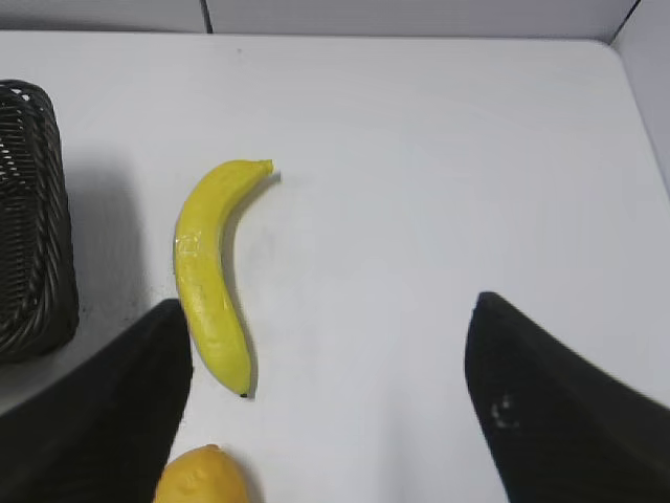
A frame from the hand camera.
What is the separation between the fingertips and the fat orange-yellow fruit at pixel (203, 476)?
a) 12 centimeters
b) 21 centimeters
b)
What is the fingertip distance to the banana at pixel (217, 334)?
a) 14 centimeters
b) 22 centimeters
c) 9 centimeters
b)
